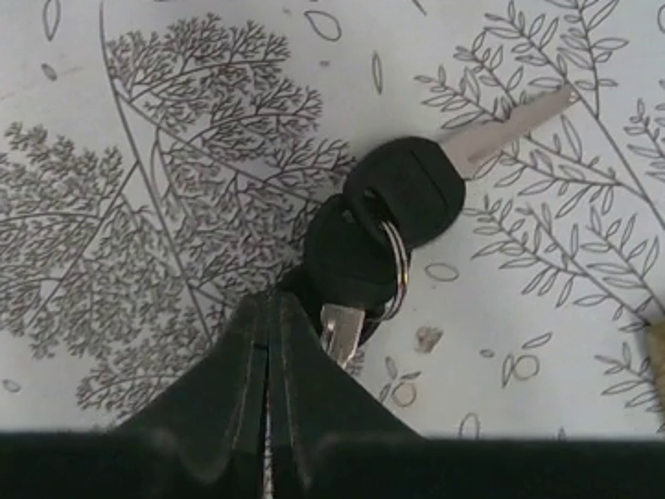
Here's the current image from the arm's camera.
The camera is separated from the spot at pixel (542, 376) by 6.7 inches.
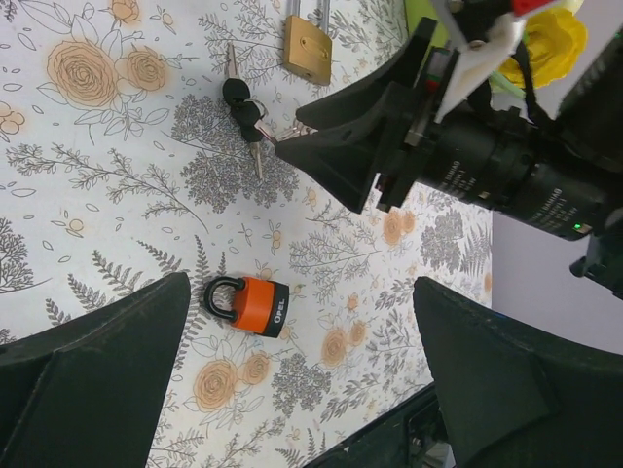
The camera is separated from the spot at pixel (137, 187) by 10.1 inches.
